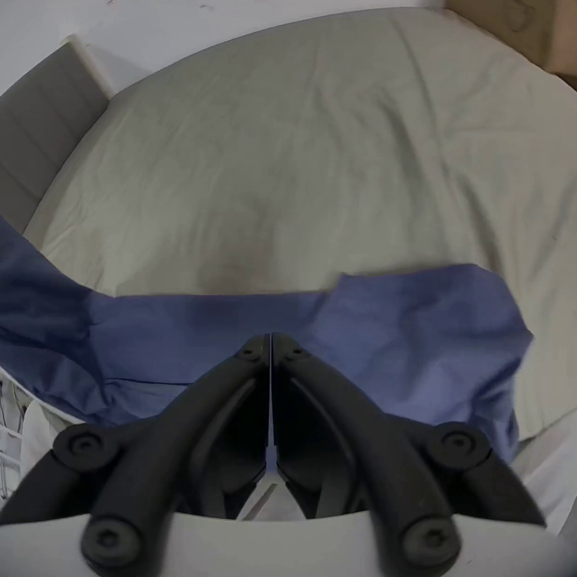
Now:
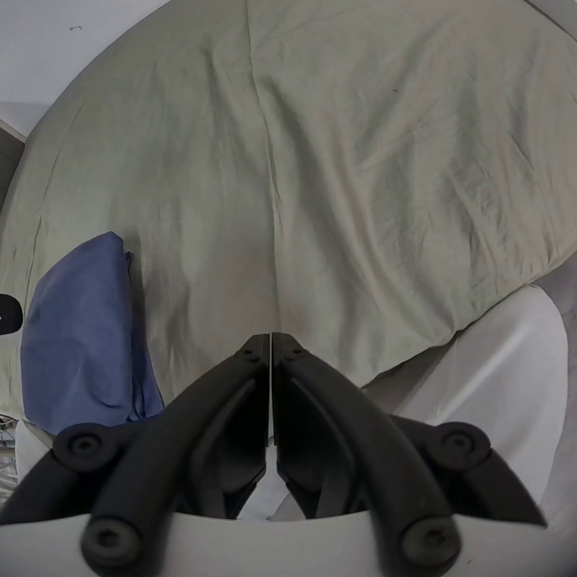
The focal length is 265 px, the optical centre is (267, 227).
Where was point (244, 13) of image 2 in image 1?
[418, 80]
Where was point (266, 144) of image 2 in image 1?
[464, 250]
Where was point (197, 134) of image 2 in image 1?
[391, 204]
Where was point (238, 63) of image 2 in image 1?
[427, 141]
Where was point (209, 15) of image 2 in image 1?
[374, 61]
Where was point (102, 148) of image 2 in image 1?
[250, 158]
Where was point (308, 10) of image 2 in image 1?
[484, 110]
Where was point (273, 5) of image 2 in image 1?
[447, 85]
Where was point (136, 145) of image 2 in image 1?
[305, 178]
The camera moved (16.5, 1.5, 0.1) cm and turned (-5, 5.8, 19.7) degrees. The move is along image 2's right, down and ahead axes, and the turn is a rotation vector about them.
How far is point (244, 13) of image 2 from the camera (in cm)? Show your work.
In image 1: (418, 80)
Lens distortion: too large to triangulate
Depth by eye ≈ 37.3 cm
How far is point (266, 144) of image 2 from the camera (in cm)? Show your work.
In image 1: (464, 250)
Lens distortion: too large to triangulate
Depth by eye ≈ 23.0 cm
